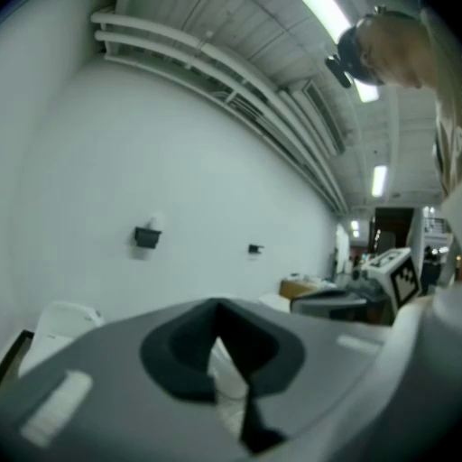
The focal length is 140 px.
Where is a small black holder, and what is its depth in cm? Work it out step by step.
Position in the image: (146, 238)
Endpoints: (134, 236), (158, 239)
Size in the image = sqrt((158 - 134)^2 + (239 - 236)^2) = 24 px
Physical size: about 15.6 cm
Depth = focal length * physical size / size in the image = 140 * 15.6 / 24 = 91.0 cm
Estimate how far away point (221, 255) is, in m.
1.29
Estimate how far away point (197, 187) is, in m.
1.12
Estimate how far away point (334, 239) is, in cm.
367.5
